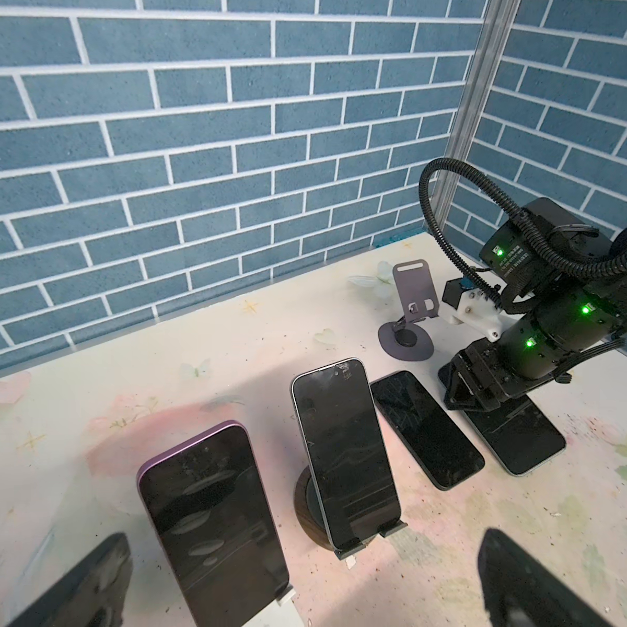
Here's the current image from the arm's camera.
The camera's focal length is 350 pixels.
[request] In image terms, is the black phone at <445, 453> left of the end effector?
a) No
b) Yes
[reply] a) No
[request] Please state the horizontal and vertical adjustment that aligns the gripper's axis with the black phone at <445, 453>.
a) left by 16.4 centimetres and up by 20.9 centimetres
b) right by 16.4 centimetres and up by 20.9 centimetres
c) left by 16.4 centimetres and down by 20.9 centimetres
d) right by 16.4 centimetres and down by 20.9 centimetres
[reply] d) right by 16.4 centimetres and down by 20.9 centimetres
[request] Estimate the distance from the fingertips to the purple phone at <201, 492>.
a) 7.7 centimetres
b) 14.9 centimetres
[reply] b) 14.9 centimetres
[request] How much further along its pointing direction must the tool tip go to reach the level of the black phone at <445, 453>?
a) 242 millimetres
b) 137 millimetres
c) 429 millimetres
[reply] a) 242 millimetres
